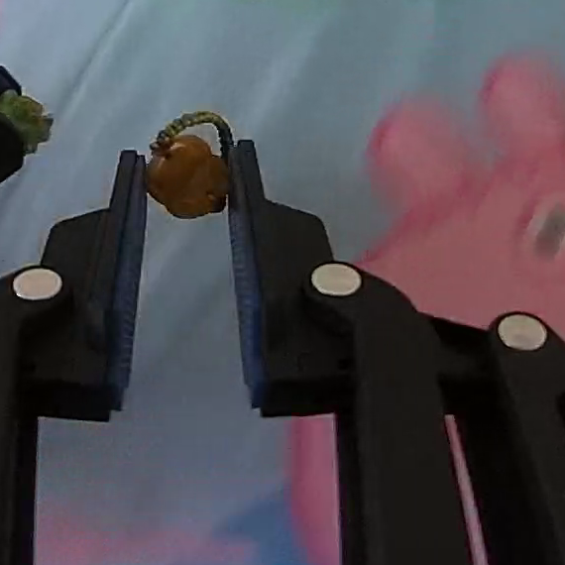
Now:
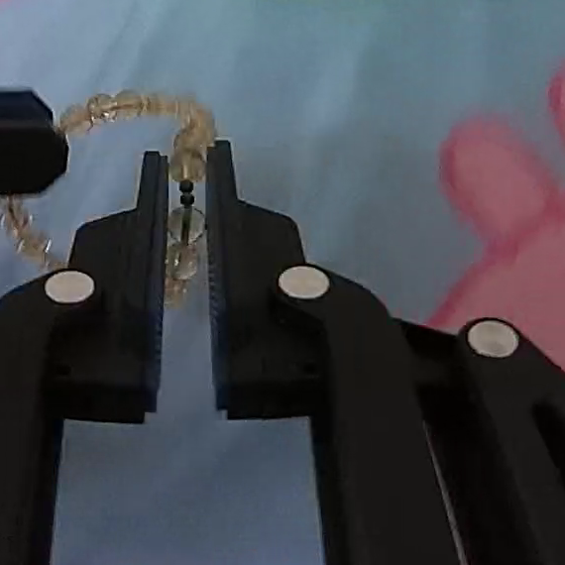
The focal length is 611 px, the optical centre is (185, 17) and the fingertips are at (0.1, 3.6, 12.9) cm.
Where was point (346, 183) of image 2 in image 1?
[281, 160]
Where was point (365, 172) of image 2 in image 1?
[299, 151]
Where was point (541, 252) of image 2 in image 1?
[452, 231]
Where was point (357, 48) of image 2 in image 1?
[312, 38]
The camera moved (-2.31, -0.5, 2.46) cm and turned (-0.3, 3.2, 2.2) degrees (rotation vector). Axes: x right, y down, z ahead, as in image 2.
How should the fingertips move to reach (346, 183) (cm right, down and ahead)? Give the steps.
In image 1: (281, 160)
Lens distortion: large, but it mostly cancels out here
With the camera's turn undone = (281, 160) rotated by (0.3, -3.2, -2.2) degrees = (252, 152)
Disparity in x = 252 − 346 = -94 px
Pixels from centre = 252 − 185 = 67 px
Depth = (focal length × move right − pixels from centre × move ahead) / disparity = (611 × (-2.31) − 67 × 2.46) / (-94) = (-1411.41 − 164.82) / (-94) = -1576.23 / (-94) = 16.8 cm
Right of the camera ≈ 4.7 cm
Down from the camera ≈ 4.8 cm
Offset = (right, down, depth) − fingertips = (4.7, 4.8, 16.8) − (0.1, 3.6, 12.9) = (4.6, 1.2, 3.9) cm
Would the fingertips close on that exact spot? no
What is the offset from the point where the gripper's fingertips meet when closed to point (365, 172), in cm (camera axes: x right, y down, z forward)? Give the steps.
In image 1: (299, 151)
Lens distortion: large, but it mostly cancels out here
With the camera's turn undone = (299, 151) rotated by (0.3, -3.2, -2.2) degrees = (269, 143)
Disparity in x = 269 − 365 = -96 px
Pixels from centre = 269 − 185 = 84 px
Depth = (focal length × move right − pixels from centre × move ahead) / disparity = (611 × (-2.31) − 84 × 2.46) / (-96) = (-1411.41 − 206.64) / (-96) = -1618.05 / (-96) = 16.9 cm
Right of the camera ≈ 5.3 cm
Down from the camera ≈ 4.5 cm
Offset = (right, down, depth) − fingertips = (5.3, 4.5, 16.9) − (0.1, 3.6, 12.9) = (5.2, 0.9, 4.0) cm
Would the fingertips close on that exact spot? no
